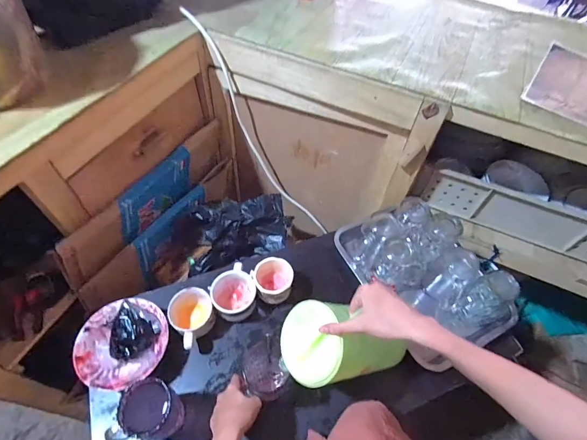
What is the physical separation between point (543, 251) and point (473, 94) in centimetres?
45.0

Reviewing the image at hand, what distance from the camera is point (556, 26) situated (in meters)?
0.810

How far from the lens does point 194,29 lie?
2.465 feet

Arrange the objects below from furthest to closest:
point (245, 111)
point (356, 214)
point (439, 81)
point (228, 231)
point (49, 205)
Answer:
point (356, 214) > point (245, 111) > point (228, 231) > point (439, 81) > point (49, 205)

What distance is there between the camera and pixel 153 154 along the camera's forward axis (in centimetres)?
76.3

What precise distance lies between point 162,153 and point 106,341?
1.372 feet

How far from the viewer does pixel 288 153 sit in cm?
94.9

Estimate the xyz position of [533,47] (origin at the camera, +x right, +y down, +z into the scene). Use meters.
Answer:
(0.558, -0.403, 0.771)

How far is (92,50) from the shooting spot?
2.165 ft

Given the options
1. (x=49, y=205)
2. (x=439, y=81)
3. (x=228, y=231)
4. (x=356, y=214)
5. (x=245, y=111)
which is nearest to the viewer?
(x=49, y=205)

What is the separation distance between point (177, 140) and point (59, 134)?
274mm

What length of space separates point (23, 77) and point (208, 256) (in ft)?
1.607

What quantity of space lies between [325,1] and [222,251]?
0.703 metres

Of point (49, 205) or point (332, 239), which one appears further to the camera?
point (332, 239)

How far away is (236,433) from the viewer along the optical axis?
0.443 meters

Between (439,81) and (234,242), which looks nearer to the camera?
(439,81)

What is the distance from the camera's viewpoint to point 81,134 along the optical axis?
1.951 feet

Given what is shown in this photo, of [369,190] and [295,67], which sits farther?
[369,190]

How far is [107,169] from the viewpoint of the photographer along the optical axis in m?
0.678

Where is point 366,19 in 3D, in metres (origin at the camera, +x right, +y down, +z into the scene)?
(0.181, -0.503, 0.827)

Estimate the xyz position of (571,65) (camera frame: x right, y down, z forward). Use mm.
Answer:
(616, -343, 734)

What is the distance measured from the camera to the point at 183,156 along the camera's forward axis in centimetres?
83.1

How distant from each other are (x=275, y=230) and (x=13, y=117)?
0.542m
